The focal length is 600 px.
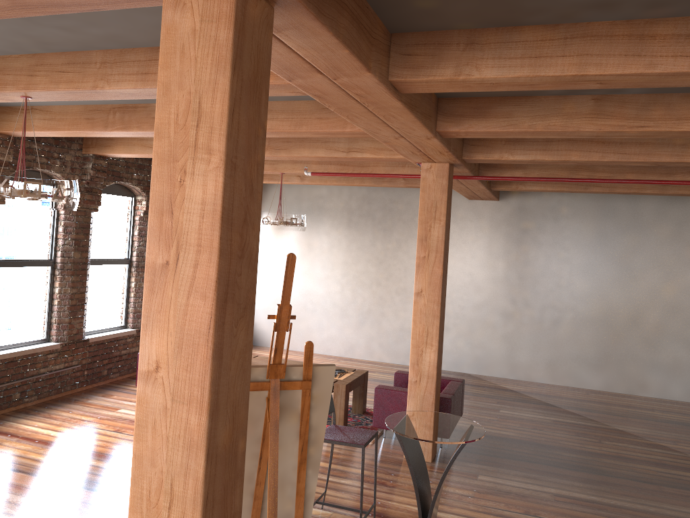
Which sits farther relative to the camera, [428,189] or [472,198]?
[472,198]

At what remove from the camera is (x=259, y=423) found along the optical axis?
10.0 ft

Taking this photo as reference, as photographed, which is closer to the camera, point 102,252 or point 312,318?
point 102,252

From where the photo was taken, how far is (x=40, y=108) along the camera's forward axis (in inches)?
239

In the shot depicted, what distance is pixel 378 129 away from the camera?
15.1 feet

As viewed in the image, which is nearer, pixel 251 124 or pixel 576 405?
pixel 251 124

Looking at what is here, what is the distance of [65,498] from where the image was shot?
4810 millimetres

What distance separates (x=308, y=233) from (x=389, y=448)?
584cm

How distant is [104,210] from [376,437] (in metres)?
5.58

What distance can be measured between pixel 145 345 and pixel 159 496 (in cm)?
51

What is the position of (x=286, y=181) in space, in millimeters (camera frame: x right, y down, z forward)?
(-986, -829, 9979)

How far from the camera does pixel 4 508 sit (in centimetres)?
458

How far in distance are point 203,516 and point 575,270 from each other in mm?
9207

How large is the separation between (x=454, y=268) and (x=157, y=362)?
909 centimetres

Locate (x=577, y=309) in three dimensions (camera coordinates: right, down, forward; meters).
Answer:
(3.91, 1.31, 10.05)

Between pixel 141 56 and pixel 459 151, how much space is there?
321 centimetres

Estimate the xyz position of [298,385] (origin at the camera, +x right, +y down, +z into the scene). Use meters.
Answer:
(-0.24, 0.79, 3.05)

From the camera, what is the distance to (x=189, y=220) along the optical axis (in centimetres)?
202

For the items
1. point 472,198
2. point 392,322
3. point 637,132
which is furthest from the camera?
point 392,322

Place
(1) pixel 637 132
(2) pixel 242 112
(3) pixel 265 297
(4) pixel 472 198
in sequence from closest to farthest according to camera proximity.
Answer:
1. (2) pixel 242 112
2. (1) pixel 637 132
3. (4) pixel 472 198
4. (3) pixel 265 297

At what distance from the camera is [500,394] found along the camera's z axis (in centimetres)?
918

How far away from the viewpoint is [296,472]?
322 cm

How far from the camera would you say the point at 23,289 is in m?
7.22
